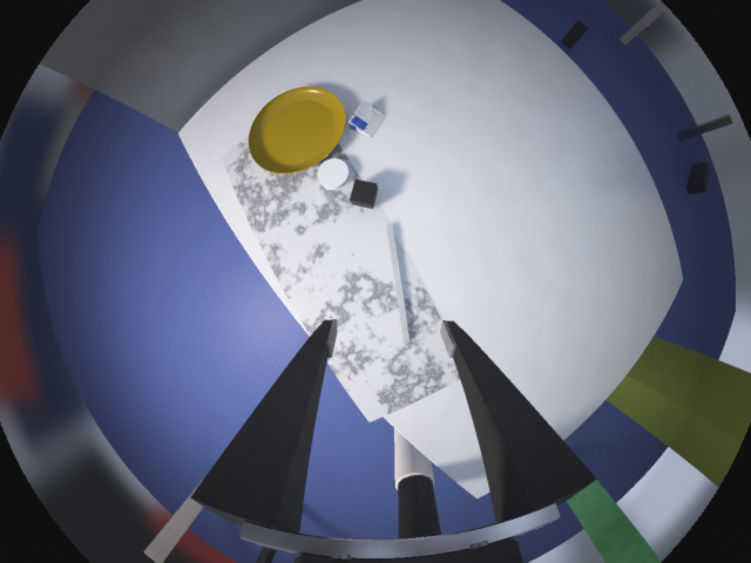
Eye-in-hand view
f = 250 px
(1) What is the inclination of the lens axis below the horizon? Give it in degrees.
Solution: 84 degrees
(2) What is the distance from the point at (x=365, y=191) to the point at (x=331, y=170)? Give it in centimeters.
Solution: 7.7 cm
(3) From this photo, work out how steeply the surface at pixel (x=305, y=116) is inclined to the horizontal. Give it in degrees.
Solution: 0 degrees
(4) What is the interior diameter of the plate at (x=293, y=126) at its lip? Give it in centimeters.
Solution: 18.8 cm
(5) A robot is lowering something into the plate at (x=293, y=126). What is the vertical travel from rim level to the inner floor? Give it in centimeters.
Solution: 1.8 cm
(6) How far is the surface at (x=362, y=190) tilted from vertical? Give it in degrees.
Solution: 90 degrees
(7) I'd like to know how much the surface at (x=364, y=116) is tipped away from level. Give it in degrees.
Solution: 31 degrees
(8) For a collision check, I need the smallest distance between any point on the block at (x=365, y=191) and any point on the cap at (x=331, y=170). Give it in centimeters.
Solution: 1.9 cm
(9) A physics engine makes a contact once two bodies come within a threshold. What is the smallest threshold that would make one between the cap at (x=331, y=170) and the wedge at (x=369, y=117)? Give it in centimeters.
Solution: 6.7 cm
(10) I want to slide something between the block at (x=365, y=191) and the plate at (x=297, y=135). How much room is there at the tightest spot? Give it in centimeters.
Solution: 7.1 cm
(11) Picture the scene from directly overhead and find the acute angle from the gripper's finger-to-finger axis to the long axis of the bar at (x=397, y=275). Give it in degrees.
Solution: 80 degrees
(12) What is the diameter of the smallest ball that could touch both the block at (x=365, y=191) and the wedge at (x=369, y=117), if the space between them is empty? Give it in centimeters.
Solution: 9.4 cm
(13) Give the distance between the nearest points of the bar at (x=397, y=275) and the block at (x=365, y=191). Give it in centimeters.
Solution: 3.6 cm
